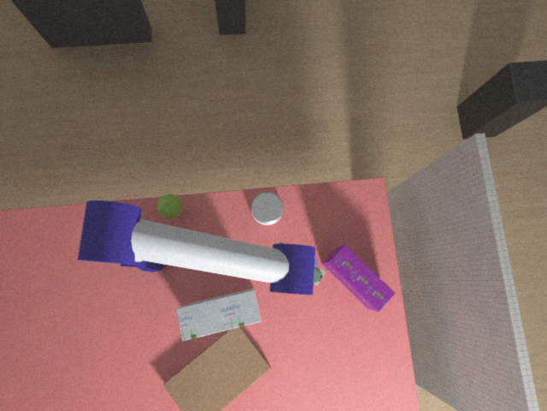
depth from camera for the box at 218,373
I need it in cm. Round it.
Estimated at 100 cm.
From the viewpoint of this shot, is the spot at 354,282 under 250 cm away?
Yep.
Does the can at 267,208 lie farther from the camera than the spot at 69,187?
Nope.
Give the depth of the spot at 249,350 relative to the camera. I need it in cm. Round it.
102 cm, roughly.
